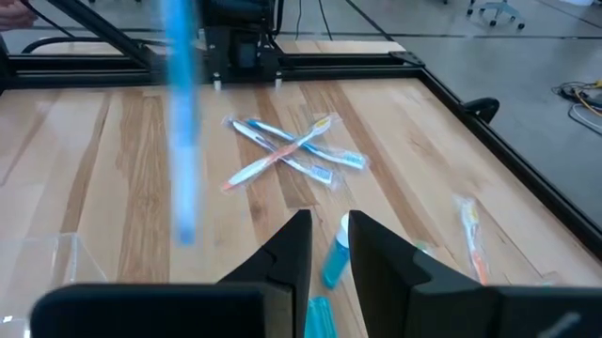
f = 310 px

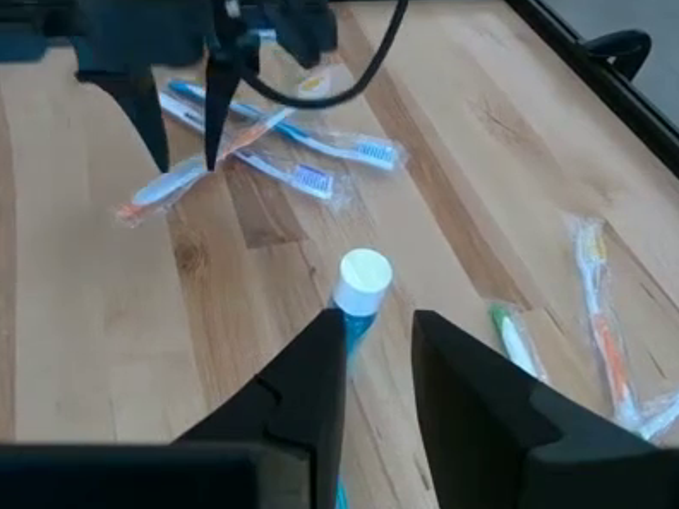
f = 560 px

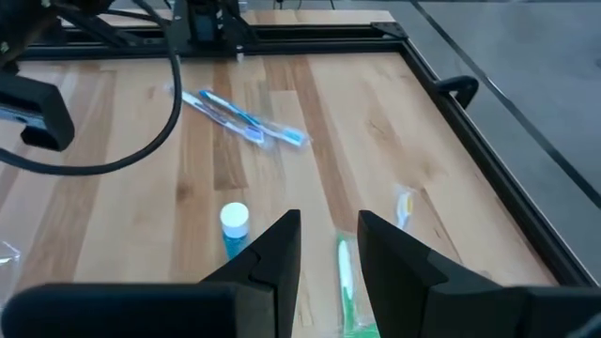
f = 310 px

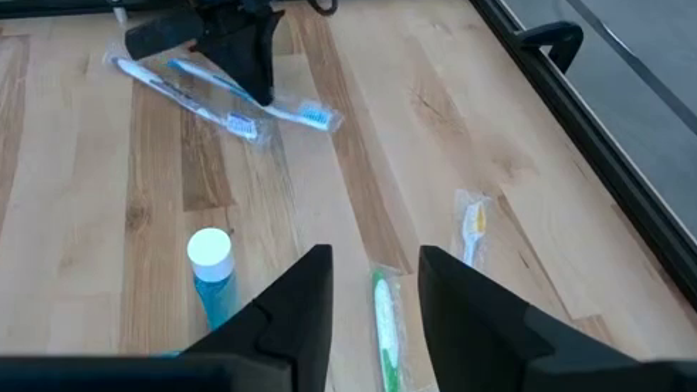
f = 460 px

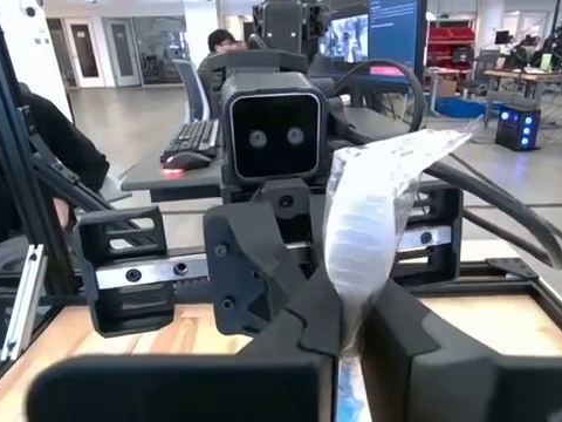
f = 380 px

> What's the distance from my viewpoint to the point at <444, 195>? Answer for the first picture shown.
roughly 16.2 inches
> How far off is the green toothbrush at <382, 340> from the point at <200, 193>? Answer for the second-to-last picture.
roughly 7.1 inches
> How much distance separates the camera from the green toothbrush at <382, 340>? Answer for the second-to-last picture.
roughly 12.0 inches
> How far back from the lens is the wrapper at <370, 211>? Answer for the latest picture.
roughly 3.6 inches
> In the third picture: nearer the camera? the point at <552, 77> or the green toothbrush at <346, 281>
the green toothbrush at <346, 281>
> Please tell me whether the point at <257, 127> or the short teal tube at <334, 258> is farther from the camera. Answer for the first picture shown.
the point at <257, 127>
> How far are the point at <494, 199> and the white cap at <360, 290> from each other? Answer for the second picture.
roughly 8.3 inches
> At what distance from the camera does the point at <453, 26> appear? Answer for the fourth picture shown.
roughly 21.3 inches
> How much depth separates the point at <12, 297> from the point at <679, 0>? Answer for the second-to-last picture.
roughly 83.8 inches
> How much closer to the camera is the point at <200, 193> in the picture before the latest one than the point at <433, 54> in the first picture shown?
102.6 inches
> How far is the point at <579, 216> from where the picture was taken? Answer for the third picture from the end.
roughly 58.5 inches
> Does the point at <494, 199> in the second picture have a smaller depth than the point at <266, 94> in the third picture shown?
yep
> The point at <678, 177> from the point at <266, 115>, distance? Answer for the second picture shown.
roughly 13.2 inches
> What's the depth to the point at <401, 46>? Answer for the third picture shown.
roughly 23.2 inches
